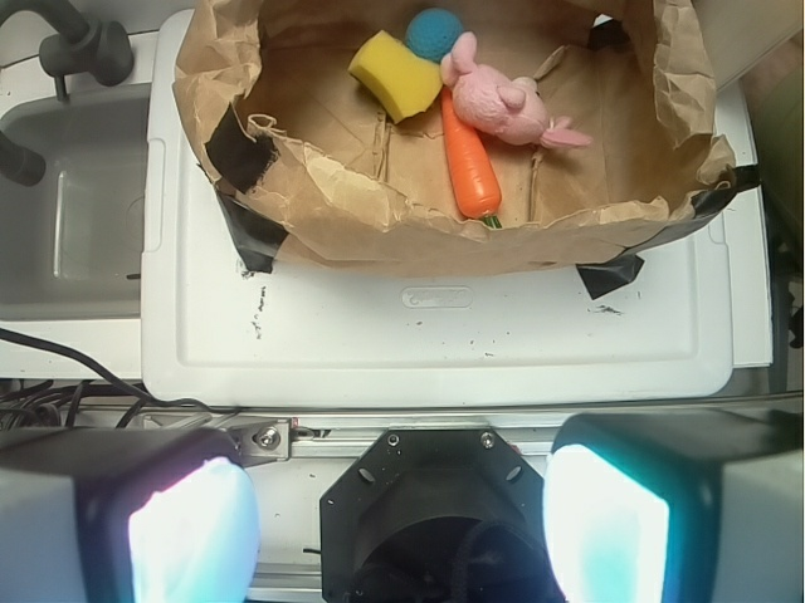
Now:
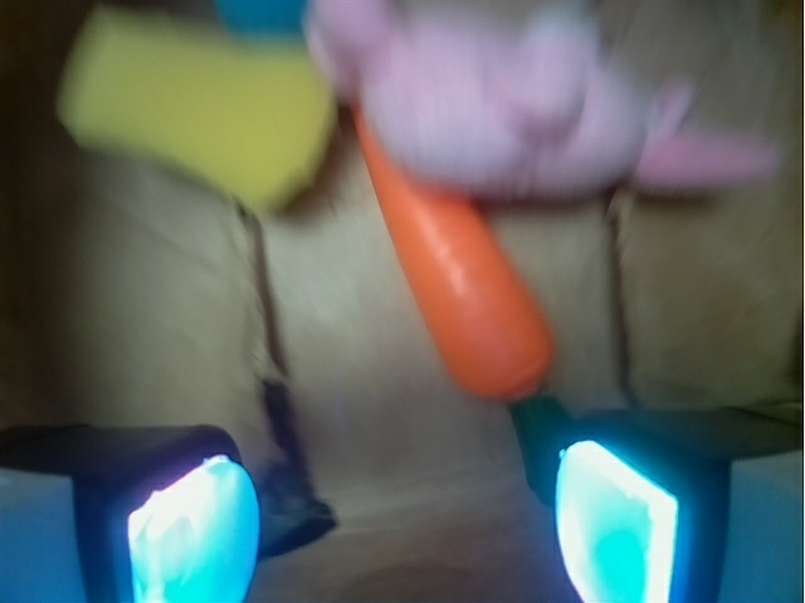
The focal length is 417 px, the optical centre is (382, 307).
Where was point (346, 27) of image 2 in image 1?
[459, 60]
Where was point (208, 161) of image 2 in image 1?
[395, 90]
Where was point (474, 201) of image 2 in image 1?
[481, 142]
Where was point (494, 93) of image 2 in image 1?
[499, 91]
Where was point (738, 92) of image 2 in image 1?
[596, 127]
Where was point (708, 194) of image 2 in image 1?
[575, 164]
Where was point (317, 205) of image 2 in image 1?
[416, 130]
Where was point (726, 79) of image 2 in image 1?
[591, 121]
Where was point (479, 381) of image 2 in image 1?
[471, 203]
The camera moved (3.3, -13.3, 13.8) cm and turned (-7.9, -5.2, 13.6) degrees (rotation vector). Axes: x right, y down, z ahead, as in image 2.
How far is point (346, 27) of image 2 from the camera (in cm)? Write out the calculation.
In image 1: (459, 60)
Lens distortion: too large to triangulate
Depth ≈ 7.2 cm
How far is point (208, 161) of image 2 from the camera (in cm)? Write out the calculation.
In image 1: (395, 90)
Lens distortion: small
Corrected for the turn = (395, 90) rotated by (7.9, 5.2, -13.6) degrees = (372, 10)
Shift in x = 372 − 208 = 164 px
Pixels from centre = 372 − 382 = -10 px
Depth = (focal length × move right − pixels from centre × move ahead) / shift = (417 × 3.3 − (-10) × 13.8) / 164 = (1376.1 − (-138)) / 164 = 1514.1 / 164 = 9.2 cm
